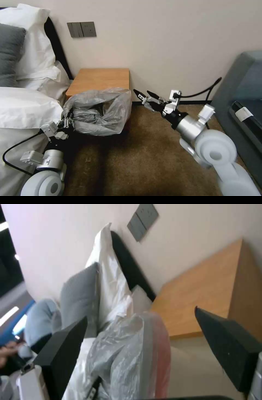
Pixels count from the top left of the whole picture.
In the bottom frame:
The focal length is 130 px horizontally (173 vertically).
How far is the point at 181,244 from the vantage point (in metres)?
0.61

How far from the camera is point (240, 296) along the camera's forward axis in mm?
354

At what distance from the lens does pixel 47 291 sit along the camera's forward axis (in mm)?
2478

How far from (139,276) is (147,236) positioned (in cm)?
19.8

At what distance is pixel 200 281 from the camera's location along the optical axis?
48.5 centimetres

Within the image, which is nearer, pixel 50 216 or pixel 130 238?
pixel 130 238

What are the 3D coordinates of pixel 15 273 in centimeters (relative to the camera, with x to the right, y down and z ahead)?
(-383.9, -72.9, 435.2)

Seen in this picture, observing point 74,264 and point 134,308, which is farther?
point 74,264

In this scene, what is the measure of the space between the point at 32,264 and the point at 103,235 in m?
2.12

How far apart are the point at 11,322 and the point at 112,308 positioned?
4835mm

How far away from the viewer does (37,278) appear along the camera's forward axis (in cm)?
239.9

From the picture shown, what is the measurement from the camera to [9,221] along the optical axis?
180.6cm

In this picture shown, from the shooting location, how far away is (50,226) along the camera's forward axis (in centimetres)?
122.1

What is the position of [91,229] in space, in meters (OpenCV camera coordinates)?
(-0.280, -0.379, 0.917)

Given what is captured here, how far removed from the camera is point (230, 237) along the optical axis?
1.606 ft

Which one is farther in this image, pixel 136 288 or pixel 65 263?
pixel 65 263

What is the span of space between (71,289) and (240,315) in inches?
30.07
